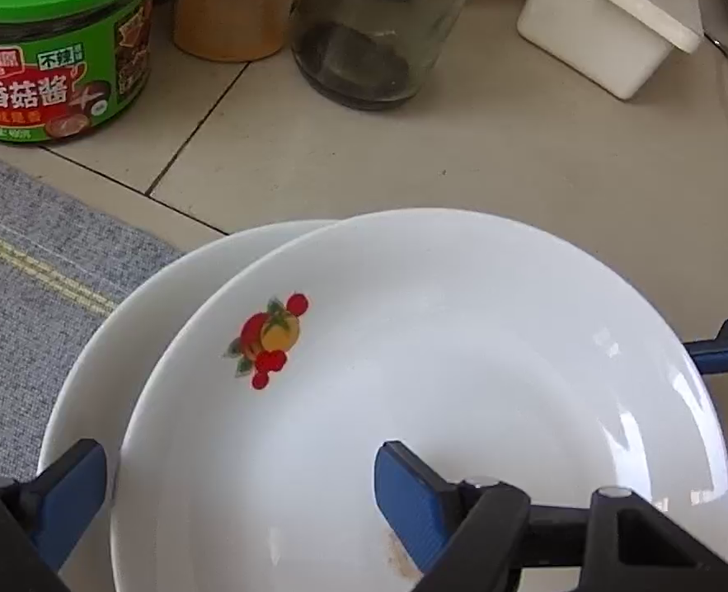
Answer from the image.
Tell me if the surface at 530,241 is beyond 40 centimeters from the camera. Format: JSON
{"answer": false}
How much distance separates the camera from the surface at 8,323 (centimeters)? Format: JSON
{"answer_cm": 19}
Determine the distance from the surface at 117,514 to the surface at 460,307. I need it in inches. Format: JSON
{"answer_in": 4}
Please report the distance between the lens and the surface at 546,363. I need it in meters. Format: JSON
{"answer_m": 0.19}
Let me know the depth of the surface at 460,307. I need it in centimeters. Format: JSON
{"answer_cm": 18}
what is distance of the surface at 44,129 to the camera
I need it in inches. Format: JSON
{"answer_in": 9}
